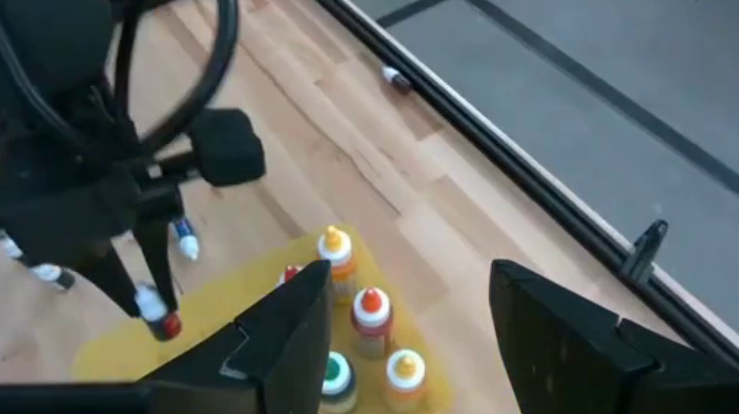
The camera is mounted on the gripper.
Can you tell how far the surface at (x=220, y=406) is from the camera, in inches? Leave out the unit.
2
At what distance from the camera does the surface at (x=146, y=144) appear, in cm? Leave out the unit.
22
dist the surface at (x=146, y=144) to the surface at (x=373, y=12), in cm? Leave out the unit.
200
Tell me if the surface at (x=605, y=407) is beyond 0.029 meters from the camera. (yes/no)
Yes.
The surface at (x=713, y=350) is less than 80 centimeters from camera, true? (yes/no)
Yes.
